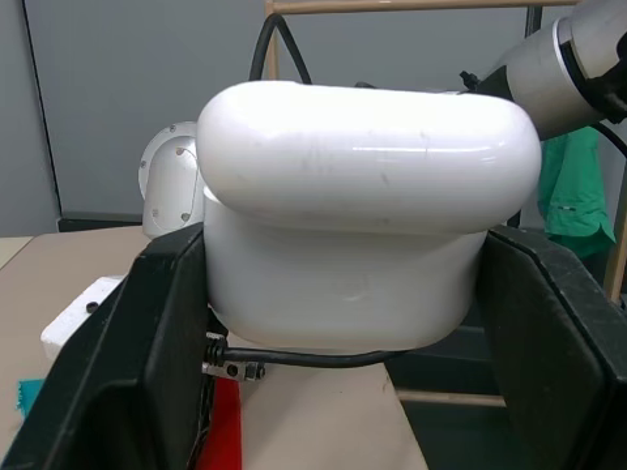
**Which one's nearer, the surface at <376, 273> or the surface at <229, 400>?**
Measured from the camera, the closer of the surface at <376, 273> and the surface at <229, 400> is the surface at <376, 273>.

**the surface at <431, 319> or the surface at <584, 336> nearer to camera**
In the comparison between the surface at <431, 319> and the surface at <584, 336>, the closer to the camera is the surface at <584, 336>.

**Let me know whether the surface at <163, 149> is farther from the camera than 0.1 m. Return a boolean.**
True

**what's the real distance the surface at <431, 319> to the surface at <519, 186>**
distance from the surface at <431, 319> to the surface at <519, 186> is roughly 0.031 m

